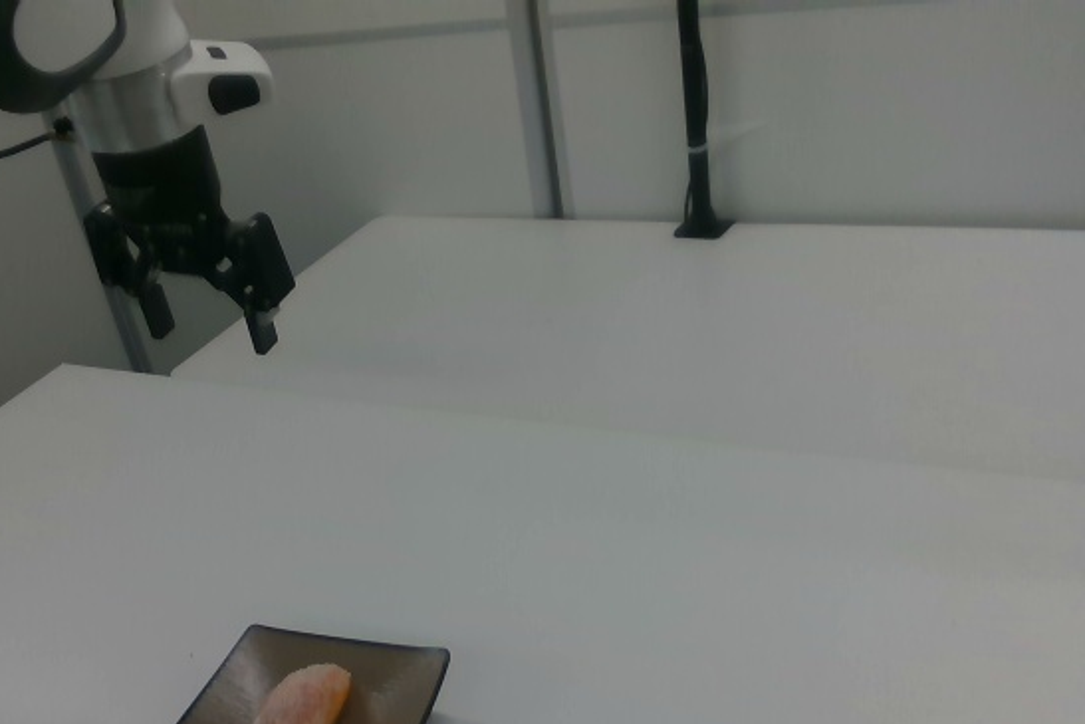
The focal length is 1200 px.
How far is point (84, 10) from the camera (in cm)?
65.6
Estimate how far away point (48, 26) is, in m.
0.64
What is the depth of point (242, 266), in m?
0.84
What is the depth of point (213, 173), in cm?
80.3
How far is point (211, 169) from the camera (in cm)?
80.1
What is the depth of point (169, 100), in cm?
74.4
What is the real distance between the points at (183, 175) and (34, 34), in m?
0.16
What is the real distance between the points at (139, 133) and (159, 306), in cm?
17.7
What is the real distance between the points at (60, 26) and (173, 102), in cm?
10.7
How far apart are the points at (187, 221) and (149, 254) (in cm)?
4.4
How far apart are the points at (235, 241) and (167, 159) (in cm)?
7.2
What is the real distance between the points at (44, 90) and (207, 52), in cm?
14.5
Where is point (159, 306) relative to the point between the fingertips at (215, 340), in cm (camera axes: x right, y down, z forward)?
-4.2, -2.6, 0.4
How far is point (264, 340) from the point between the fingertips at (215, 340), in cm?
5.3
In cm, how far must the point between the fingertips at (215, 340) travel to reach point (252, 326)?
5.5
